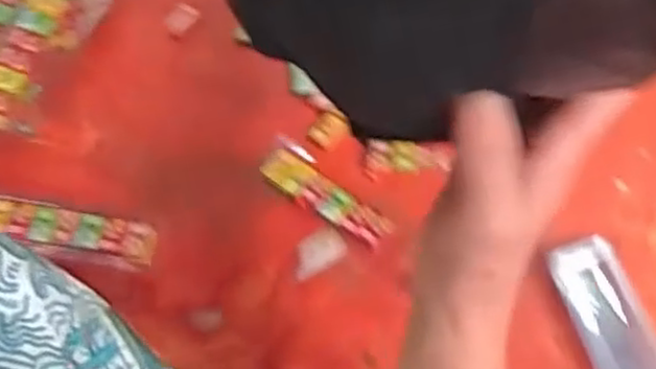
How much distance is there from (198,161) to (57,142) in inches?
4.43

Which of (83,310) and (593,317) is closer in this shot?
(83,310)

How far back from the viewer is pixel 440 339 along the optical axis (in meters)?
0.312

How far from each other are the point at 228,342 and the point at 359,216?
0.131 metres

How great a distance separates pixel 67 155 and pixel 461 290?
0.386 meters

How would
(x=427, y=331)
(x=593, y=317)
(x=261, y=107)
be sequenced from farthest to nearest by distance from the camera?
(x=261, y=107) > (x=593, y=317) > (x=427, y=331)

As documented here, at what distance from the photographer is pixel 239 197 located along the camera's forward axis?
0.566 m

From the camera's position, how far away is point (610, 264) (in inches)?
21.04

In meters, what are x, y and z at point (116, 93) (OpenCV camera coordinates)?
(-0.170, -0.073, 0.605)

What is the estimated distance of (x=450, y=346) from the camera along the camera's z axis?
0.312m

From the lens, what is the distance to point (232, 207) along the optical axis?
56.3 cm

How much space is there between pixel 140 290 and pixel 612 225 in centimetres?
34.8

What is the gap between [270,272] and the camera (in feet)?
1.802

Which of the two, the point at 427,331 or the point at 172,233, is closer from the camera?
the point at 427,331

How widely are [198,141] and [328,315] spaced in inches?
6.64

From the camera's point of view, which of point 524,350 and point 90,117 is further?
point 90,117

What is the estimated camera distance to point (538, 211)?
300 mm

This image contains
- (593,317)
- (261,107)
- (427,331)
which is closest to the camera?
(427,331)

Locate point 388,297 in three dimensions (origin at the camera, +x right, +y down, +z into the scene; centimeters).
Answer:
(4.3, 8.1, 54.3)

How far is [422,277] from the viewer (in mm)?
313

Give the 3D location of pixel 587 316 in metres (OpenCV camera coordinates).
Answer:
(0.182, 0.092, 0.530)

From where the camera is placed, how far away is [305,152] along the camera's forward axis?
1.890 ft

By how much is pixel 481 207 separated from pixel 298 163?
0.293 meters
